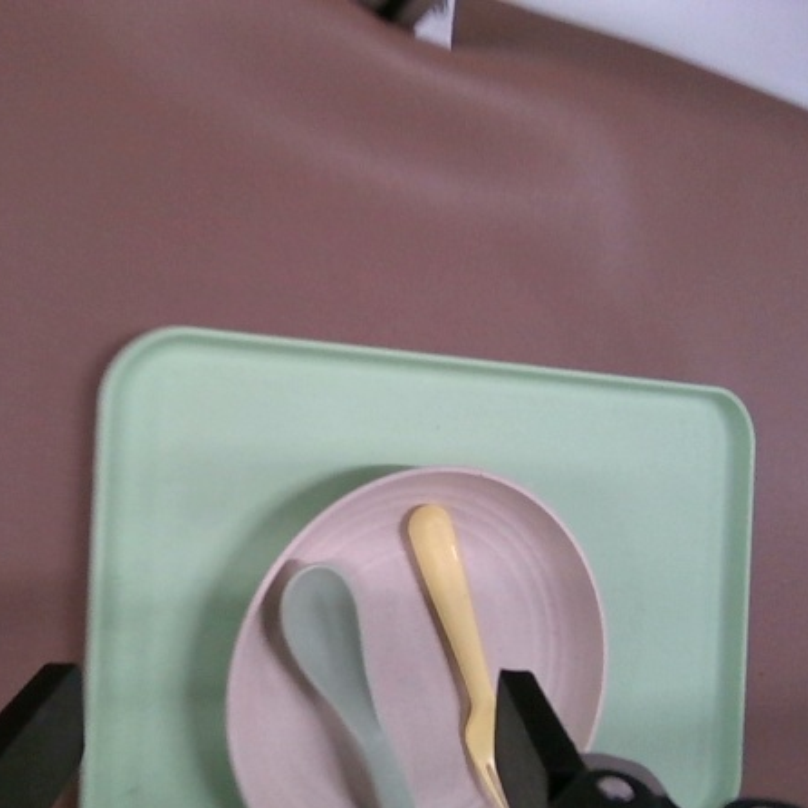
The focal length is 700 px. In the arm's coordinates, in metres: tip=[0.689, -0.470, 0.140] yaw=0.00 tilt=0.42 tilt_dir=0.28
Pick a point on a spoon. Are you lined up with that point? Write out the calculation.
Spoon: at (317, 606)
Going straight down, the gripper lands at: (177, 602)
Error right in the picture ≈ 0.060 m
Error up in the picture ≈ -0.006 m
Picture right, in the arm's axes = (cos(yaw), sin(yaw)) = (cos(0.00), sin(0.00)) = (1.000, 0.000)
Picture up, in the arm's axes = (-sin(yaw), cos(yaw)) = (0.000, 1.000)
Move = error right × picture right + error up × picture up = 0.060 × (1.000, 0.000) + (-0.006) × (0.000, 1.000) = (0.060, -0.006) m
New position = tip + move = (0.689, -0.470) + (0.060, -0.006) = (0.749, -0.476) m
Length of the move = √(0.060² + (-0.006)²) = 0.060 m
Lined up (within 0.02 m)? 0.060 ≥ 0.02, so no
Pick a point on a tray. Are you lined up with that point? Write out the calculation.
Tray: at (232, 435)
Going straight down, the gripper lands at: (177, 602)
Error right in the picture ≈ 0.024 m
Error up in the picture ≈ 0.070 m
Picture right, in the arm's axes = (cos(yaw), sin(yaw)) = (cos(0.00), sin(0.00)) = (1.000, 0.000)
Picture up, in the arm's axes = (-sin(yaw), cos(yaw)) = (0.000, 1.000)
Move = error right × picture right + error up × picture up = 0.024 × (1.000, 0.000) + 0.070 × (0.000, 1.000) = (0.024, 0.070) m
New position = tip + move = (0.689, -0.470) + (0.024, 0.070) = (0.713, -0.400) m
Length of the move = √(0.024² + 0.070²) = 0.074 m
Lined up (within 0.02 m)? 0.074 ≥ 0.02, so no
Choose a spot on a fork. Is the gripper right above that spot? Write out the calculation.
Fork: at (430, 524)
Going straight down, the gripper lands at: (177, 602)
Error right in the picture ≈ 0.112 m
Error up in the picture ≈ 0.028 m
Picture right, in the arm's axes = (cos(yaw), sin(yaw)) = (cos(0.00), sin(0.00)) = (1.000, 0.000)
Picture up, in the arm's axes = (-sin(yaw), cos(yaw)) = (0.000, 1.000)
Move = error right × picture right + error up × picture up = 0.112 × (1.000, 0.000) + 0.028 × (0.000, 1.000) = (0.112, 0.028) m
New position = tip + move = (0.689, -0.470) + (0.112, 0.028) = (0.801, -0.442) m
Length of the move = √(0.112² + 0.028²) = 0.115 m
Lined up (within 0.02 m)? 0.115 ≥ 0.02, so no
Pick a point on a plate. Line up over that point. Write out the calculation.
Plate: at (531, 580)
Going straight down, the gripper lands at: (177, 602)
Error right in the picture ≈ 0.174 m
Error up in the picture ≈ -0.004 m
Picture right, in the arm's axes = (cos(yaw), sin(yaw)) = (cos(0.00), sin(0.00)) = (1.000, 0.000)
Picture up, in the arm's axes = (-sin(yaw), cos(yaw)) = (0.000, 1.000)
Move = error right × picture right + error up × picture up = 0.174 × (1.000, 0.000) + (-0.004) × (0.000, 1.000) = (0.174, -0.004) m
New position = tip + move = (0.689, -0.470) + (0.174, -0.004) = (0.863, -0.474) m
Length of the move = √(0.174² + (-0.004)²) = 0.174 m
Already lined up (within 0.02 m)? 0.174 ≥ 0.02, so no
